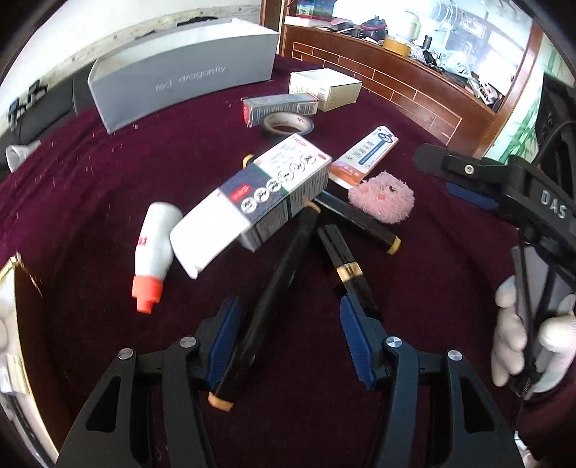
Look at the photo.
Give me the range from the camera to the spot at [410, 113]. Answer in millimeters. Answer: About 667 mm.
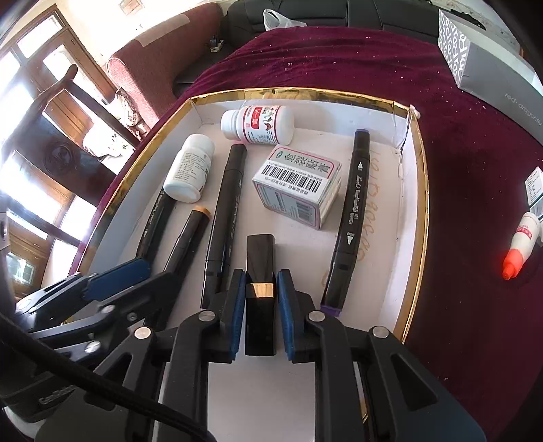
Give me the range from the camera to the spot at [114, 264]. Answer in millimeters. Answer: About 162 mm.
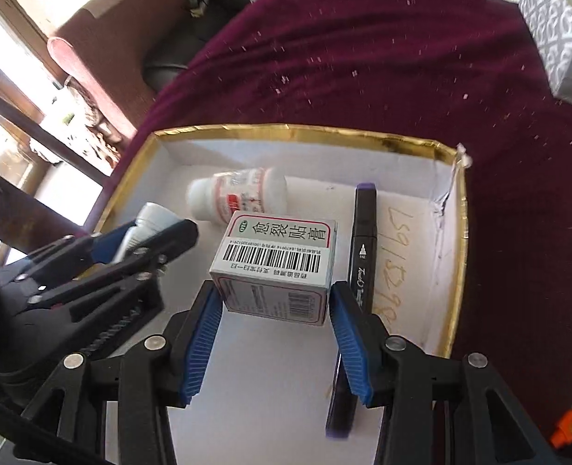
Give me the range from the camera to the spot at [297, 432]. Answer in millimeters. Answer: About 127 mm.
